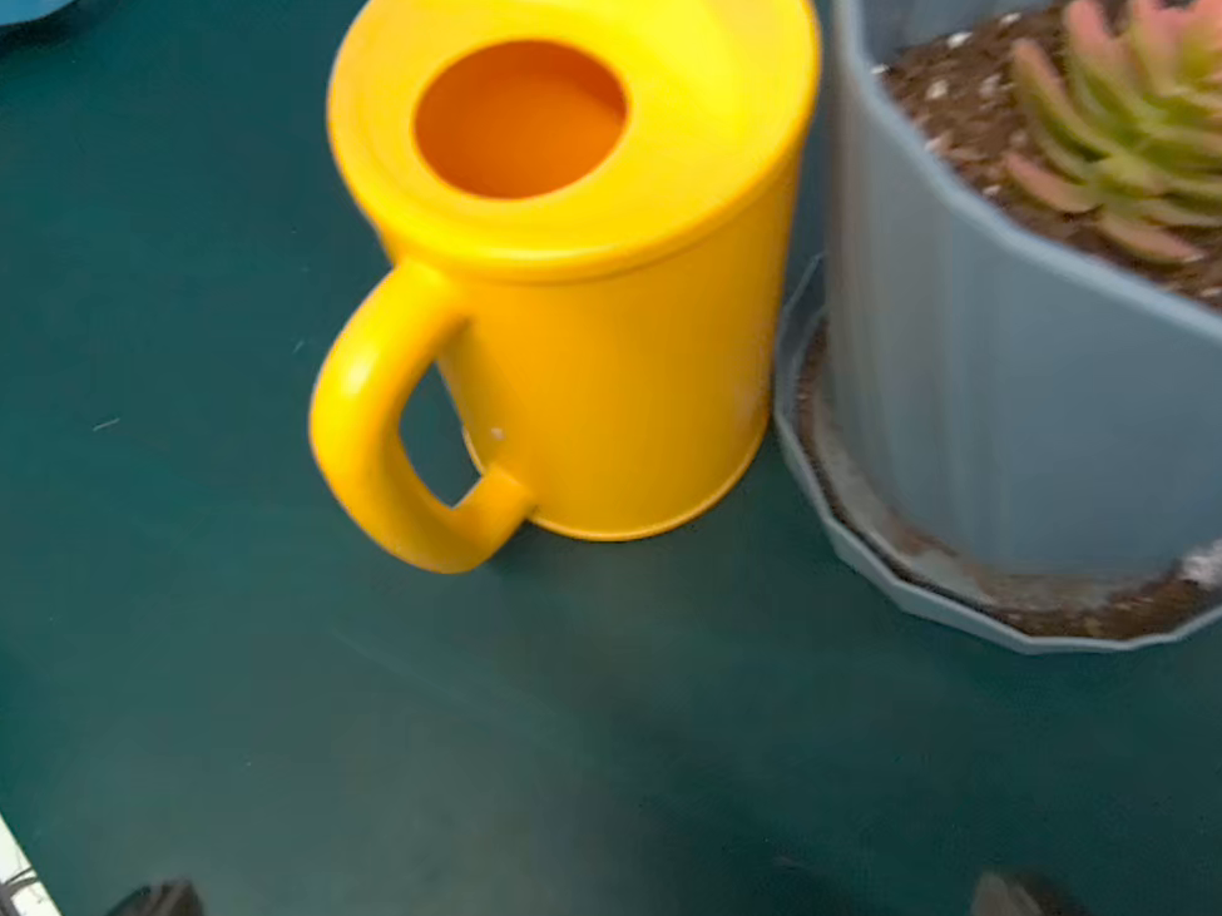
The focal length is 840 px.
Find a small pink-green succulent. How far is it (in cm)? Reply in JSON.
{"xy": [1177, 109], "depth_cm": 16.5}
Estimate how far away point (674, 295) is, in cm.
16.4
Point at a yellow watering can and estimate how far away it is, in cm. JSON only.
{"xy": [575, 78], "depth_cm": 17.5}
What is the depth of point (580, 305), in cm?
16.0
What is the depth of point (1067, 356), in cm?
13.4
